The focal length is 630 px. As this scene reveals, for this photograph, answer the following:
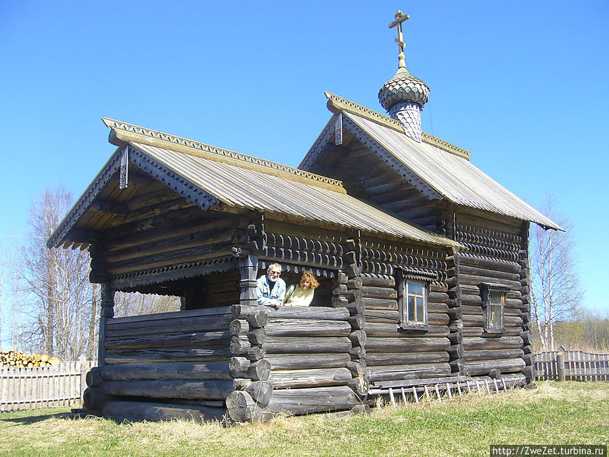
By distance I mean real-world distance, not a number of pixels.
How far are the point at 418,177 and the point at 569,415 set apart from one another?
680 centimetres

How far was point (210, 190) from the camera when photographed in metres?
10.7

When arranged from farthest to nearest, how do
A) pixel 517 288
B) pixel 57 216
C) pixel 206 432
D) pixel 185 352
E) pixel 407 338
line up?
pixel 57 216 → pixel 517 288 → pixel 407 338 → pixel 185 352 → pixel 206 432

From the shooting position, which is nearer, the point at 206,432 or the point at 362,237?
the point at 206,432

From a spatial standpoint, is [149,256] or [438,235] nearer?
[149,256]

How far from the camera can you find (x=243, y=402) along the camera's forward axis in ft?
34.4

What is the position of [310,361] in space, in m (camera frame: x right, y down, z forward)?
(0.12, 2.54, 12.08)

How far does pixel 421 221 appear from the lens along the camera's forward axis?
56.3 feet

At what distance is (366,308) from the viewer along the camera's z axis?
13867 millimetres

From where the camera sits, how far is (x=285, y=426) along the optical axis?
1048 cm

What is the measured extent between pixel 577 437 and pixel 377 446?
3.18 meters

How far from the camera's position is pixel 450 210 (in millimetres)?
16594

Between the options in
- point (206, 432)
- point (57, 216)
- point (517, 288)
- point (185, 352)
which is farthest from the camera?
point (57, 216)

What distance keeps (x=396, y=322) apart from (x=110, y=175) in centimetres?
714

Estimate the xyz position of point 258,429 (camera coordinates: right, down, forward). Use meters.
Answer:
(-0.74, 3.25, 10.17)

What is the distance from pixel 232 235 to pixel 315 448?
13.2 feet

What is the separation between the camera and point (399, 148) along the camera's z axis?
18391 millimetres

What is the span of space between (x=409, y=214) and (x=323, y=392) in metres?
6.85

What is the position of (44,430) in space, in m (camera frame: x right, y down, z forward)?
(-5.08, 3.95, 12.29)

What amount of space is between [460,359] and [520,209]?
20.1ft

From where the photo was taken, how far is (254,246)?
1123cm

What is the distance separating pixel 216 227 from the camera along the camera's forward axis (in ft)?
39.0

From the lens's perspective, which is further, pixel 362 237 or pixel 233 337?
pixel 362 237
